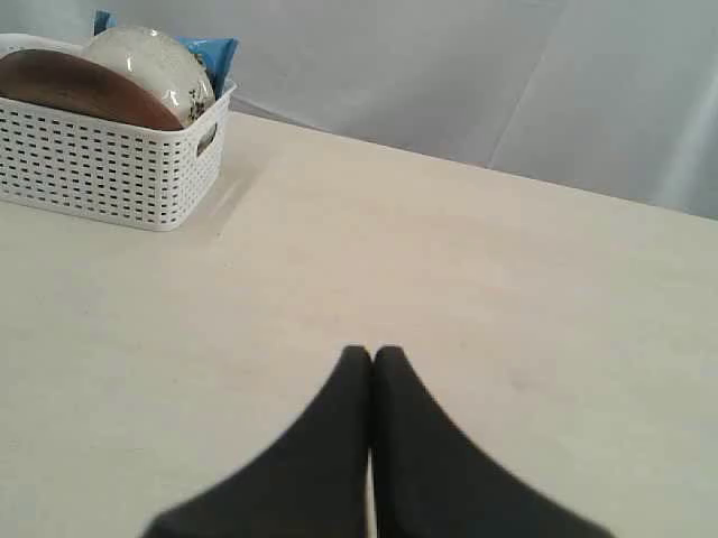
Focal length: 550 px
Q1. The basket at (107, 168) is how far from the camera?
A1. About 41.0 centimetres.

Q2. how far is the basket at (107, 168) from point (260, 335) in real life
A2. About 17.3 centimetres.

Q3. Give the depth of point (139, 464) relative to the camera.
A3. About 27.7 centimetres.

Q4. what depth is point (396, 104) at
A4. About 79.6 centimetres.

Q5. For the log: distance between point (155, 155) and point (442, 285)?
A5. About 24.3 centimetres.

Q6. From where this photo was taken, how far away is point (504, 309)?
A6. About 44.4 centimetres.

Q7. How much more distant from the viewpoint is point (276, 232) than point (260, 335)?
A7. About 10.1 centimetres.

Q8. Depth estimate for point (155, 155), please.
A8. About 40.1 centimetres.

